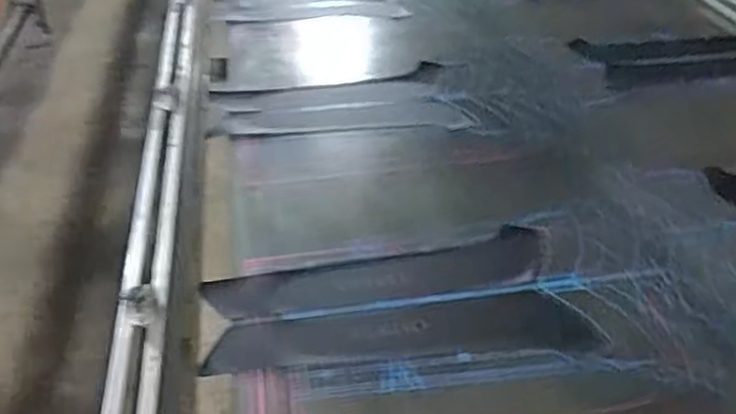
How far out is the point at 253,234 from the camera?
91.7 cm

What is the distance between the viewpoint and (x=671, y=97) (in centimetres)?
124.1

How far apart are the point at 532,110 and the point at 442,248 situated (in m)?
0.386

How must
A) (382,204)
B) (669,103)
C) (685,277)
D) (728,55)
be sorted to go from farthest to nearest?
(728,55)
(669,103)
(382,204)
(685,277)

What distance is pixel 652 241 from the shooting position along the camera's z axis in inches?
35.89

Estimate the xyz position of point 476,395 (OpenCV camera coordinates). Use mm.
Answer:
(115, 200, 715)

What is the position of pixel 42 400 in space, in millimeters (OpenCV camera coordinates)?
(-801, 476, 1660)

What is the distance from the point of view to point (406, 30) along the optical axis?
1460 mm

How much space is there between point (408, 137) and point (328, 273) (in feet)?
1.159

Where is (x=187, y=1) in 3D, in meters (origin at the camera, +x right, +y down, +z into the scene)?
(-0.420, -0.479, 1.571)

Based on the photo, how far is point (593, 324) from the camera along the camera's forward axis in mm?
792

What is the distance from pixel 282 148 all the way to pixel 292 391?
49.5 cm

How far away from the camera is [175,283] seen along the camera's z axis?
0.837m

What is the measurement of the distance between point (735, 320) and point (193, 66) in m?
1.034

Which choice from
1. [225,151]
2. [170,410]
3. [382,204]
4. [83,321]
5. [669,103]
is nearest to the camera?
[170,410]

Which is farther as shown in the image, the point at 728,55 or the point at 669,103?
the point at 728,55

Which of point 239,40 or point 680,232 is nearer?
point 680,232

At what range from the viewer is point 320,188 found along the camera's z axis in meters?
1.033

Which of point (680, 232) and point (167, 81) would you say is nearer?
point (680, 232)

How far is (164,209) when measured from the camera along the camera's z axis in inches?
36.80

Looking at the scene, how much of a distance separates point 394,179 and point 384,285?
23.8cm

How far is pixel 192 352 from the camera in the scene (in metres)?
0.760

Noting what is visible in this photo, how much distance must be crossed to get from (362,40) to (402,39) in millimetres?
116
